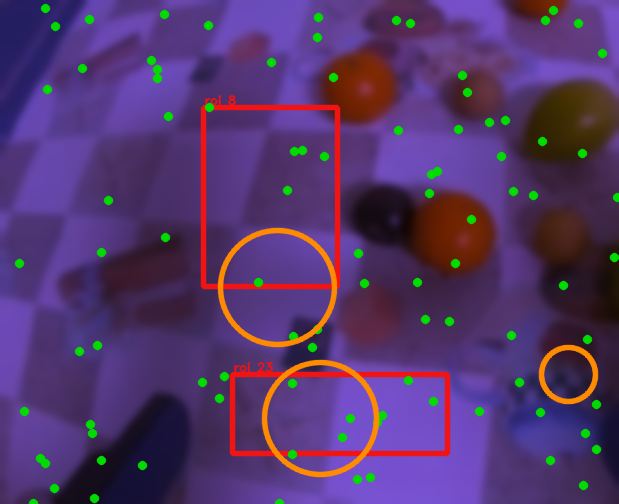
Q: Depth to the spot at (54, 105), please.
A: about 35.2 cm
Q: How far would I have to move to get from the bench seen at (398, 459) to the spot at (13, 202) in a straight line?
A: about 31.6 cm
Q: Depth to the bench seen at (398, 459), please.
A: about 19.1 cm
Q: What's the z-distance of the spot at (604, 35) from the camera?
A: about 24.5 cm
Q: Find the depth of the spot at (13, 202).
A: about 32.2 cm
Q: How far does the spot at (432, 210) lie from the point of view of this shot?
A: about 19.9 cm
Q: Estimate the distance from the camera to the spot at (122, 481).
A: about 8.2 cm
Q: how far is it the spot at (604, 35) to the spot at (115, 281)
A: about 32.7 cm
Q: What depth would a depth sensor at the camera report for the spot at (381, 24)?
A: about 29.0 cm
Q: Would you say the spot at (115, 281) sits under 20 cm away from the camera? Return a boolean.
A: false
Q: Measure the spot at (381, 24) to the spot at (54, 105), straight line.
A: about 26.2 cm
